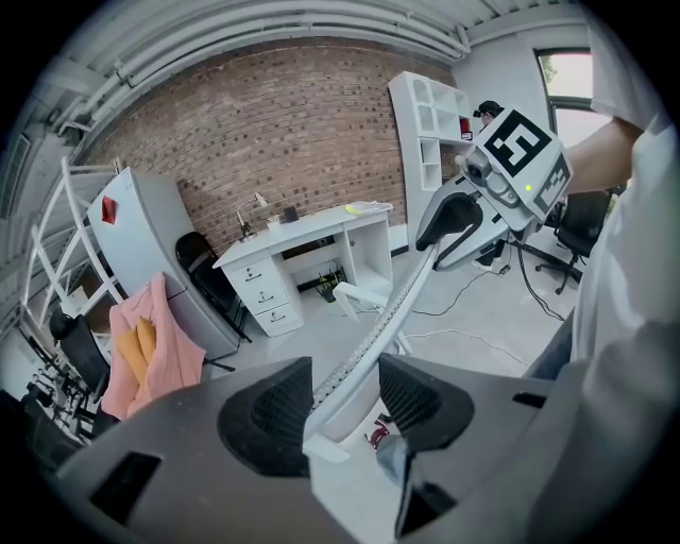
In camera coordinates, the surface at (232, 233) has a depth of 127 cm.
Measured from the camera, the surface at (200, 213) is 109 cm away.
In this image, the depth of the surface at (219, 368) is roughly 102 cm.
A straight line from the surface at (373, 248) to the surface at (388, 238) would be 30 cm long.
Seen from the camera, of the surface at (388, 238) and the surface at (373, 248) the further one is the surface at (373, 248).
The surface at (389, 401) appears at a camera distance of 9 cm.
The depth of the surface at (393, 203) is 166 cm.
